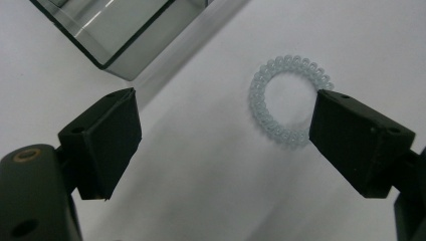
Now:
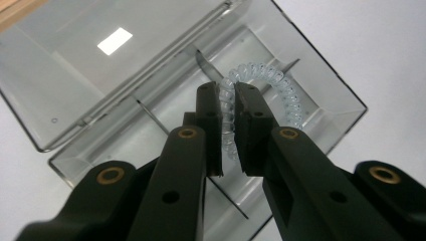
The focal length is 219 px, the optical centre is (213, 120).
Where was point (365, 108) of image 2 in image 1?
out of view
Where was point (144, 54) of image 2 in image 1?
out of view
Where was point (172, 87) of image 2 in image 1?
out of view
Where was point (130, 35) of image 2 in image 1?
out of view
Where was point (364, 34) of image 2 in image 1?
out of view
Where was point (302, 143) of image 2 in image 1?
on the gripper
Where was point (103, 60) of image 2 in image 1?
out of view
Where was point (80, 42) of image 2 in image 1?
out of view
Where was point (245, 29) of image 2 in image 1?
out of view
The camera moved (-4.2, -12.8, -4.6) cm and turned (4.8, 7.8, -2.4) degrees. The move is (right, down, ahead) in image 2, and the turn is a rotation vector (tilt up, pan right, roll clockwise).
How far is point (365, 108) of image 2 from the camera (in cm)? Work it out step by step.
Same point in image 1: out of view, so can't triangulate
Depth ≈ 15.9 cm
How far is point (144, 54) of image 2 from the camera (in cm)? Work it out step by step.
Same point in image 1: out of view, so can't triangulate
Depth ≈ 18.5 cm
